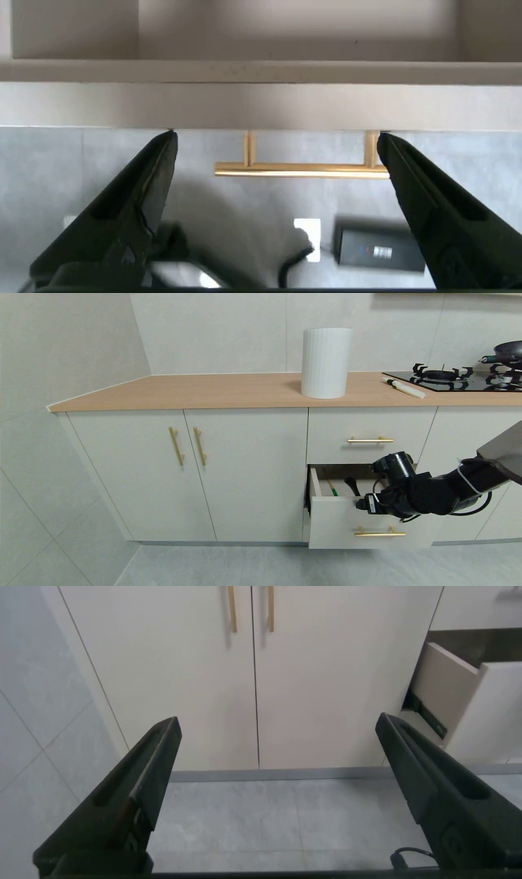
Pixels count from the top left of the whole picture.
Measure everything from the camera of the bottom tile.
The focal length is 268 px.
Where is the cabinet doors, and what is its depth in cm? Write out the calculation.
Position in the image: (326, 666)
Edge pixels: (256, 677), (410, 677)
Apparent size = 410 - 256 = 154 px
Physical size ≈ 40.7 cm
Distance from the camera = focal length * physical size / apparent size = 268 * 40.7 / 154 = 70.8 cm
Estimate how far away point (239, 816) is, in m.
0.92
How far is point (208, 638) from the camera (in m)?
0.64
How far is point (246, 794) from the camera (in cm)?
98.8
